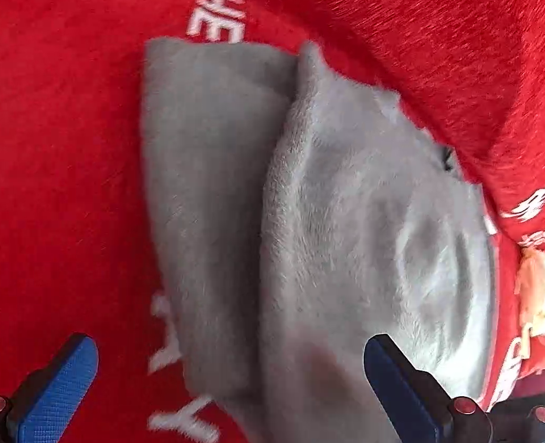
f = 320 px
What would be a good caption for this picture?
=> A robot gripper reaches toward a folded grey cloth lying on red fabric.
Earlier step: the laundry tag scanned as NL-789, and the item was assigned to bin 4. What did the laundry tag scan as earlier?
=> The laundry tag scanned as NL-789.
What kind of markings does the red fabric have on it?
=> It has white markings, some of which look like letters.
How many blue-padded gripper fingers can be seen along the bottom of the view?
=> Two
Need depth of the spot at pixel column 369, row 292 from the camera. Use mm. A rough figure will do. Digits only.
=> 169
